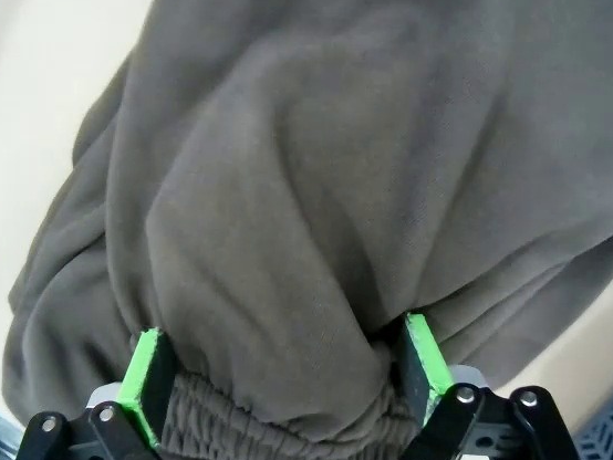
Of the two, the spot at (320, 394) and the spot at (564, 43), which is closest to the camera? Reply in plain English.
I'd say the spot at (564, 43).
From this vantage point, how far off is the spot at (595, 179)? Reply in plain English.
That's 9.7 centimeters.
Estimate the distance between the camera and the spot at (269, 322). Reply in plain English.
The depth is 11.6 centimeters.
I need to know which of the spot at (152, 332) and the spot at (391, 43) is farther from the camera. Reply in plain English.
The spot at (152, 332) is farther.
